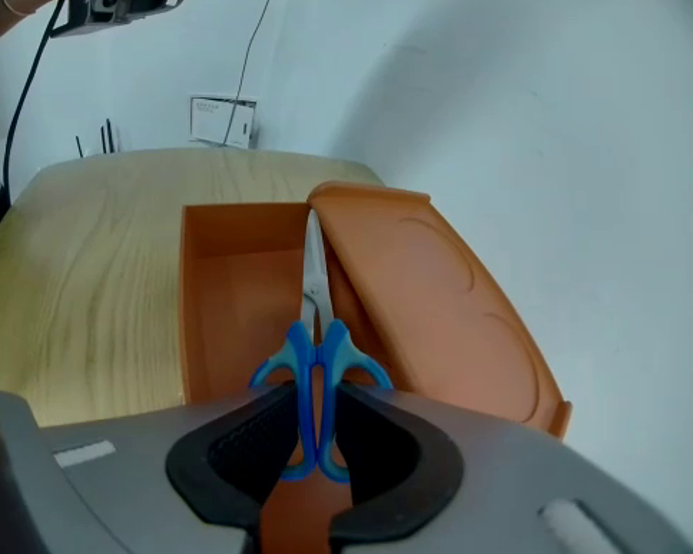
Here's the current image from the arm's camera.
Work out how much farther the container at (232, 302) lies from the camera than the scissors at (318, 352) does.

The gap is 4.3 cm.

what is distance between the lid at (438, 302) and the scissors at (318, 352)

They're about 8.9 cm apart.

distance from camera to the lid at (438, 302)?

Approximately 14.4 cm.

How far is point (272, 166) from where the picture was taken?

Looks like 29.1 cm.

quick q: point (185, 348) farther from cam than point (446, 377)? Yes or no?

No.

